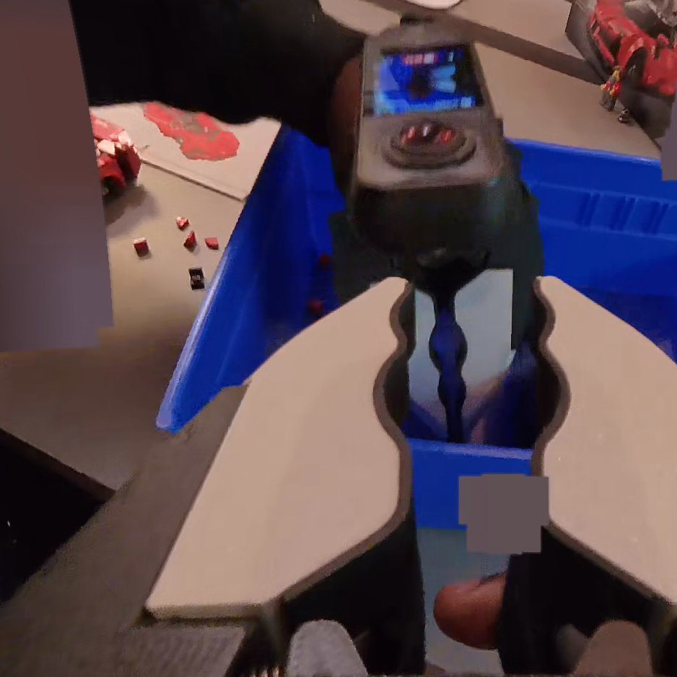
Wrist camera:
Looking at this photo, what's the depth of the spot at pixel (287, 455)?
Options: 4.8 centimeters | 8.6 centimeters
8.6 centimeters
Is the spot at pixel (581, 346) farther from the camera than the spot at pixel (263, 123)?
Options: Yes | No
No
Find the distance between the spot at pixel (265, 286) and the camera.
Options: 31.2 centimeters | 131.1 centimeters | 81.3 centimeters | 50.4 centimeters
31.2 centimeters
